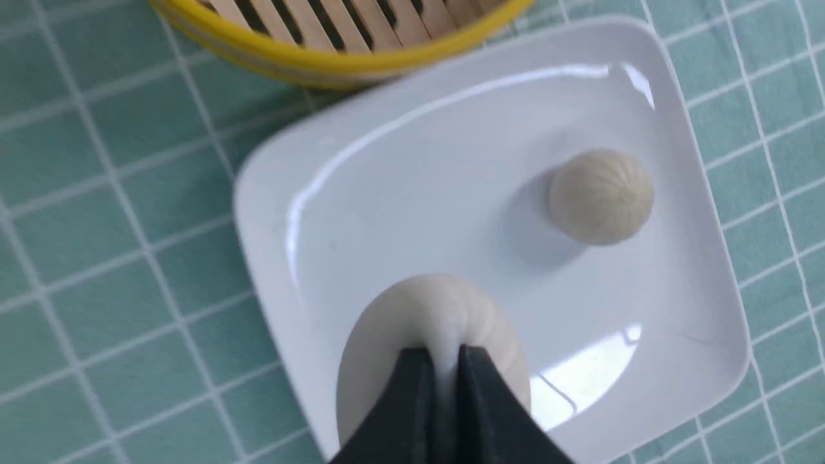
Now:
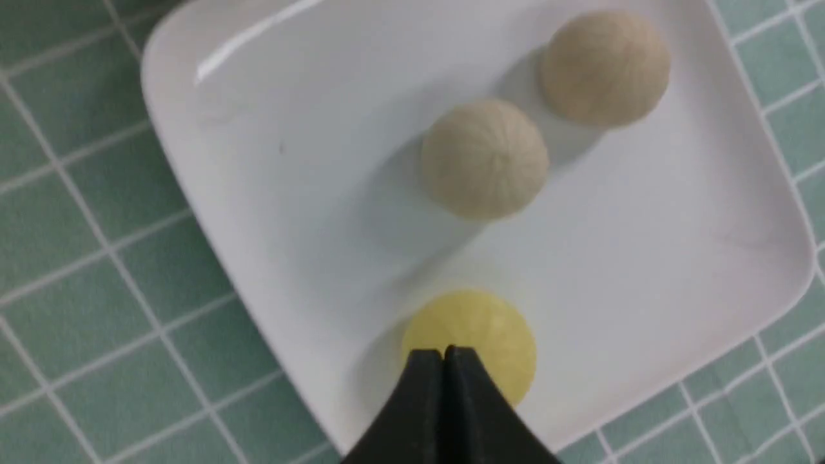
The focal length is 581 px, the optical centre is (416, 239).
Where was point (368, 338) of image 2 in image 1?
hidden
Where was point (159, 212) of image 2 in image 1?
[229, 291]
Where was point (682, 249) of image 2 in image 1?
[644, 341]
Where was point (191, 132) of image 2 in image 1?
[266, 236]
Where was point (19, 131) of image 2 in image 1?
[122, 220]
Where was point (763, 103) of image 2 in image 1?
[723, 222]
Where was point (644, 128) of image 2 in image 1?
[625, 242]
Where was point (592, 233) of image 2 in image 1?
[573, 325]
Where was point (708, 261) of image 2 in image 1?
[664, 352]
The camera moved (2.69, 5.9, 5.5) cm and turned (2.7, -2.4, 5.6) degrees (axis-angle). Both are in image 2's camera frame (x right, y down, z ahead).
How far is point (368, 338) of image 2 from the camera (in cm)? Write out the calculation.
Match in image 1: hidden, so can't triangulate
Depth by eye ≈ 24.9 cm
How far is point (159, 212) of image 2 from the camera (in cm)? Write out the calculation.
Match in image 1: (229, 291)
Lens distortion: small
Without the rotation = (229, 291) rotated by (-2.7, 2.4, -5.6) degrees = (262, 335)
Parallax in y = 335 - 212 = 123 px
Pixels from centre = 335 - 239 = 96 px
Depth = (focal length × move down - pixels from centre × move ahead) / parallax = (581 × 5.9 - 96 × 5.5) / 123 = (3427.9 - 528) / 123 = 2899.9 / 123 = 23.6 cm
